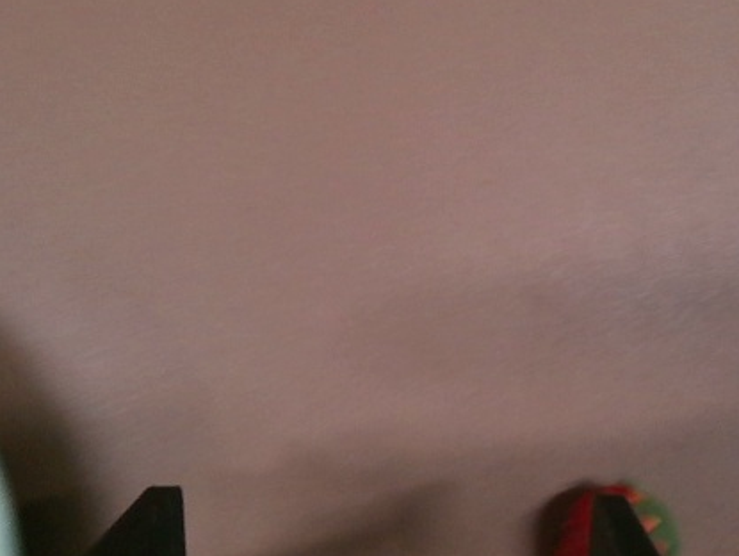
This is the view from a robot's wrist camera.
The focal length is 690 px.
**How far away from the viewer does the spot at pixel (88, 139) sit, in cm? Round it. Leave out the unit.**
22

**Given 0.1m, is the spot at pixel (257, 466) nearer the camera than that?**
No

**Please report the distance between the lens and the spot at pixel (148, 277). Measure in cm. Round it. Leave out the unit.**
21

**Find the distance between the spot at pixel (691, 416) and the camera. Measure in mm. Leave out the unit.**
216

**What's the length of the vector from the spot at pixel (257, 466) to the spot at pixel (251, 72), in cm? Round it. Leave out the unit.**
12

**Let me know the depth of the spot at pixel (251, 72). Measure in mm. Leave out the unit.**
221

